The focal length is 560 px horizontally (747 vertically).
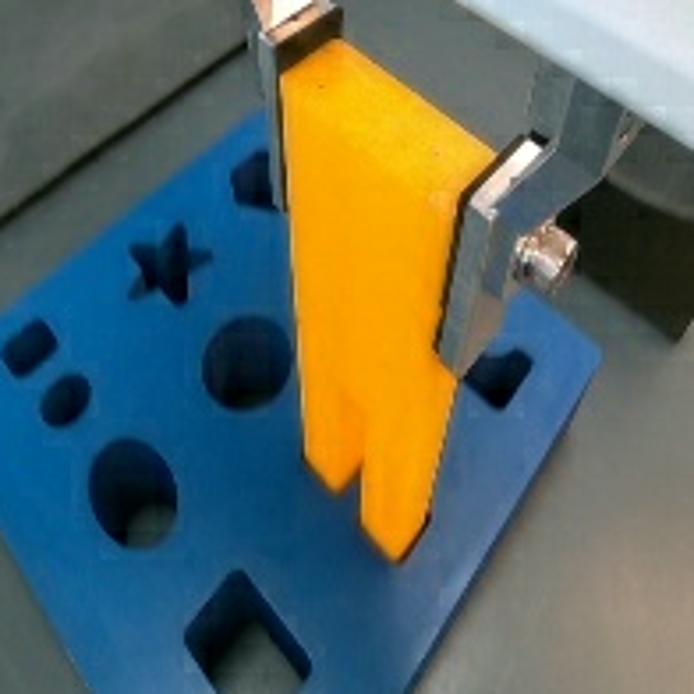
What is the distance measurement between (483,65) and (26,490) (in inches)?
15.86

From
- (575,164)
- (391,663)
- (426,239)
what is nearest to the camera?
(575,164)

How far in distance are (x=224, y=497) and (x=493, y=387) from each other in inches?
5.40

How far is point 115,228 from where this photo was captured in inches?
11.58

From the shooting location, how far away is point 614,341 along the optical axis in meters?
0.323

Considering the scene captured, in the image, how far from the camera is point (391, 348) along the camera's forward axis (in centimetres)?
14.3

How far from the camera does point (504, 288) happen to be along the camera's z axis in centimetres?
11.3

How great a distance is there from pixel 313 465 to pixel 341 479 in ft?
0.042

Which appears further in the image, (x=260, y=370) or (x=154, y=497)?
(x=260, y=370)

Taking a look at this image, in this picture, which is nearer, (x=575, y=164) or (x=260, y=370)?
(x=575, y=164)

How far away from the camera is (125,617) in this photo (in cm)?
20.0

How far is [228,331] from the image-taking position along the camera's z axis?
268 millimetres

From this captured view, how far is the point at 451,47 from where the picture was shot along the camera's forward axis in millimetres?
471

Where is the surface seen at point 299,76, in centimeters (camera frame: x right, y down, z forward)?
(-1.1, -4.7, 13.0)

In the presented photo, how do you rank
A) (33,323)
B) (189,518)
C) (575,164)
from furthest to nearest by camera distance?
1. (33,323)
2. (189,518)
3. (575,164)

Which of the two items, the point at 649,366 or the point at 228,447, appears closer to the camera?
the point at 228,447

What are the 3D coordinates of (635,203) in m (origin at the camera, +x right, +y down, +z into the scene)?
(0.157, -0.059, 0.302)

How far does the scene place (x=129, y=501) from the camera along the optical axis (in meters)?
0.262

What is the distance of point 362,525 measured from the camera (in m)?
0.217

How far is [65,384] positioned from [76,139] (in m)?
0.197

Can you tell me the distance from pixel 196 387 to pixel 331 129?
0.484 ft

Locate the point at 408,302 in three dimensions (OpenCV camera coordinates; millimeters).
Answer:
(14, -8, 129)

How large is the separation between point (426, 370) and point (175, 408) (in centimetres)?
14.1
